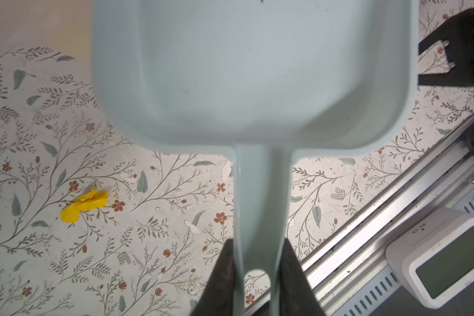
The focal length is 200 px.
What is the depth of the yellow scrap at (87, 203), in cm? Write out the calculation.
Real size: about 8.1 cm
Edge pixels: (61, 218), (107, 192)
Apparent size = sqrt((107 - 61)^2 + (218 - 192)^2) = 53 px
Distance from the camera = focal length * real size / apparent size = 200 * 8.1 / 53 = 30.6 cm
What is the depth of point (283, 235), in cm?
8.0
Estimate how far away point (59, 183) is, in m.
0.322
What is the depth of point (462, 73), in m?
0.195
